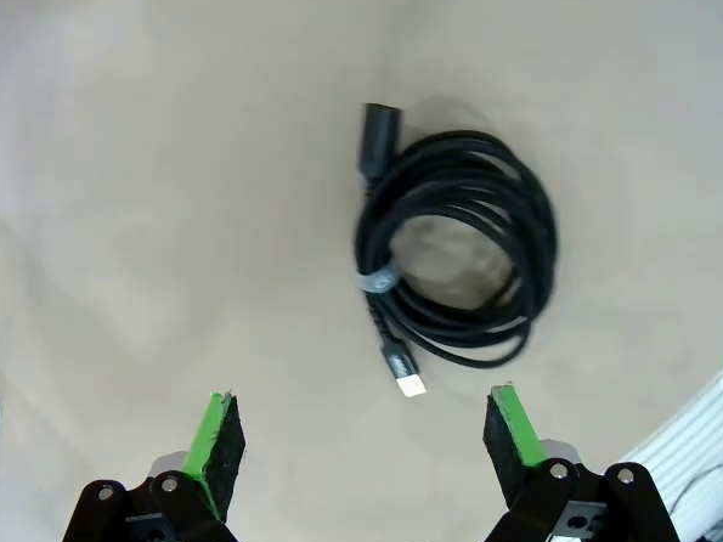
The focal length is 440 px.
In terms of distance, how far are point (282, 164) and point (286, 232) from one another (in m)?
0.04

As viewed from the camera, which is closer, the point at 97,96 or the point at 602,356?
the point at 97,96

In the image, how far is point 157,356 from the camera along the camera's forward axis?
253mm

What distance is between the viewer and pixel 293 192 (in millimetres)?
222

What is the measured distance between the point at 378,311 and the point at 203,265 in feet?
0.33

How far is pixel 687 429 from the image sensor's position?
17.34 inches

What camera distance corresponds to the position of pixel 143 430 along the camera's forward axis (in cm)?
27.2

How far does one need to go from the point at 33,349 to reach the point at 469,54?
13.49 inches

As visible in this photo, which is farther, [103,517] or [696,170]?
[696,170]

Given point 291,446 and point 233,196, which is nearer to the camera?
point 233,196

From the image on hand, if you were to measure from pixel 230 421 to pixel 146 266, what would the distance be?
0.15 metres

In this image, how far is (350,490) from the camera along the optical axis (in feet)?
0.92

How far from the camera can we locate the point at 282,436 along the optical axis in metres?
0.27

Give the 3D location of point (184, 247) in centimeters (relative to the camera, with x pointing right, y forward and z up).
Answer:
(-9.9, 23.2, 1.4)

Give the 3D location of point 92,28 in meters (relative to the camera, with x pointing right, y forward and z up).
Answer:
(-0.155, 0.194, 0.142)

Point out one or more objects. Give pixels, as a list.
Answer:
- thin black coiled cable (378,283)

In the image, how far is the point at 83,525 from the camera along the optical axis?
0.07 meters

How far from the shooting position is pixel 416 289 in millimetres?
236
